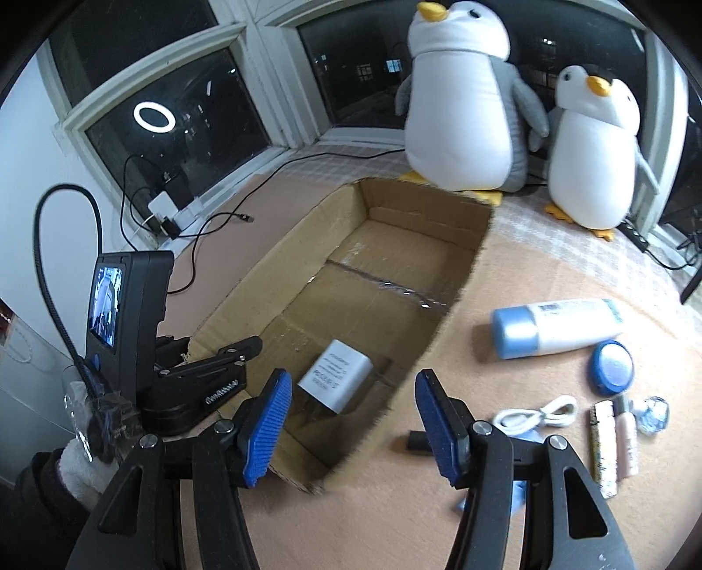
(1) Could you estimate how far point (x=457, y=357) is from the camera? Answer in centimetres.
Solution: 20.6cm
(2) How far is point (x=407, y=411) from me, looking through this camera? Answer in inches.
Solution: 7.5in
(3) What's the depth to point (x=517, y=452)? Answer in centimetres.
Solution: 6.4cm
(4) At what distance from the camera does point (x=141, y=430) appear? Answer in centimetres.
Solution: 10.0cm
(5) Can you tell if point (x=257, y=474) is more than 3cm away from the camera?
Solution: Yes
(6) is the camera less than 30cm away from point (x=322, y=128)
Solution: No
